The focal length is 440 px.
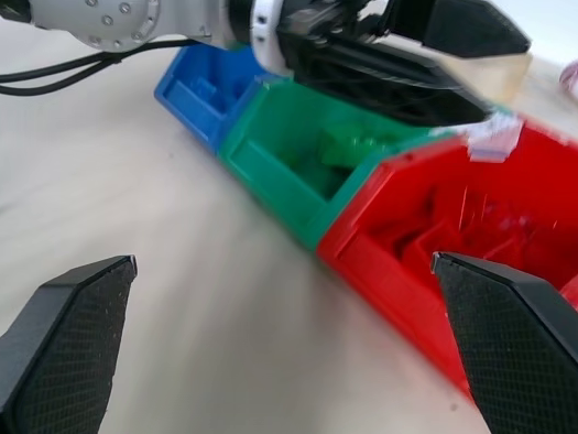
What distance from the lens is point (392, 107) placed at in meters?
0.178

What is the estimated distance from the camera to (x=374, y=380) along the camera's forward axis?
0.231 m

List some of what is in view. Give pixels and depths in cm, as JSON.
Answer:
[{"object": "green block", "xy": [345, 145], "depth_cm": 32.3}]

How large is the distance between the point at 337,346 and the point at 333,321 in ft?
0.054

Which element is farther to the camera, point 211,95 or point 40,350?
point 211,95

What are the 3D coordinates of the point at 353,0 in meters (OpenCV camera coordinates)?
(0.028, -0.092, 0.189)

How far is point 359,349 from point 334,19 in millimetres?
169

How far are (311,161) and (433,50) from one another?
5.08 inches

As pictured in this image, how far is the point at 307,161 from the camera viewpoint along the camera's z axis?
0.341 meters

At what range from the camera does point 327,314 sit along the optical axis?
0.259m

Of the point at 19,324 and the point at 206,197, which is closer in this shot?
the point at 19,324

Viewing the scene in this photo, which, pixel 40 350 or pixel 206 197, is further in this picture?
pixel 206 197

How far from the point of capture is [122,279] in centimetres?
9.4

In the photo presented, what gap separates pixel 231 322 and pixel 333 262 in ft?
0.225

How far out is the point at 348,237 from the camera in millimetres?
237

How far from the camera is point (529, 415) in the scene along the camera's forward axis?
0.069 metres

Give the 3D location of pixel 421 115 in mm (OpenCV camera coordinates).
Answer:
(52, -40, 174)

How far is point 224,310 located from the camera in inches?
10.12
